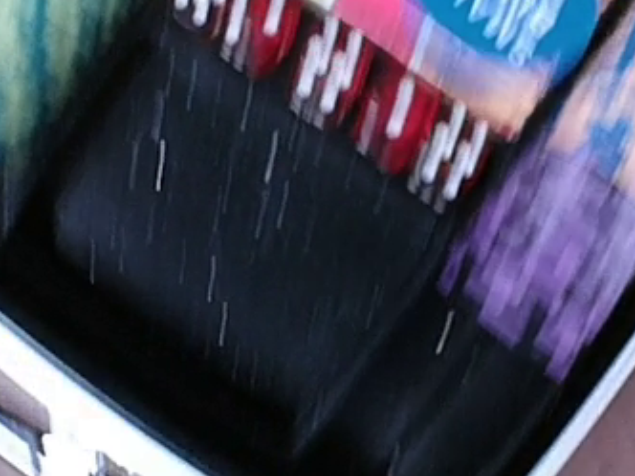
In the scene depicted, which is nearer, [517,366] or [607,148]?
[607,148]

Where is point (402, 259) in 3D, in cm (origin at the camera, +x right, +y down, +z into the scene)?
(2.2, 0.5, 16.7)

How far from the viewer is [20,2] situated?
0.433 feet

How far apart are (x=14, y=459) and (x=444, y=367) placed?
133 millimetres

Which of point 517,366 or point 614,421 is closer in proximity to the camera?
point 517,366

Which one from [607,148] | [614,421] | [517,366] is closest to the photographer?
[607,148]

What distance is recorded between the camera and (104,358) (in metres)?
0.149

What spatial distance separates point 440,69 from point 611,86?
0.040 meters

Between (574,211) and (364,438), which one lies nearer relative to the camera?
(574,211)

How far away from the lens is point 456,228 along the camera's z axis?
0.153m

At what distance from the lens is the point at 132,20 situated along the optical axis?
0.520 ft

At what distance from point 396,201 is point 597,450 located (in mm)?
96

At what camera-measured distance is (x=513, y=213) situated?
0.138 metres

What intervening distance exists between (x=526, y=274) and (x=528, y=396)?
0.035 m

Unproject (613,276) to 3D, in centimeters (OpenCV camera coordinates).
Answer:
(6.3, 0.8, 12.9)

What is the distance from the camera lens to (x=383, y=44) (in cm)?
14.9

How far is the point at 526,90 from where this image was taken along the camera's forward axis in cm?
14.4

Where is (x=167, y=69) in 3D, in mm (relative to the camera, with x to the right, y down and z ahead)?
(-41, -45, 168)

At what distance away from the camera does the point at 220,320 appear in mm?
170

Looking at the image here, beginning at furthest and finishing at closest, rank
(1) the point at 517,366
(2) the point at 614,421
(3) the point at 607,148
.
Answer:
(2) the point at 614,421, (1) the point at 517,366, (3) the point at 607,148

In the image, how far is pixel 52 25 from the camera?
0.139 meters

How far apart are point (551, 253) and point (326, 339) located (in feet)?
0.213

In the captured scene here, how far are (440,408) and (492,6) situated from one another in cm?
10.1
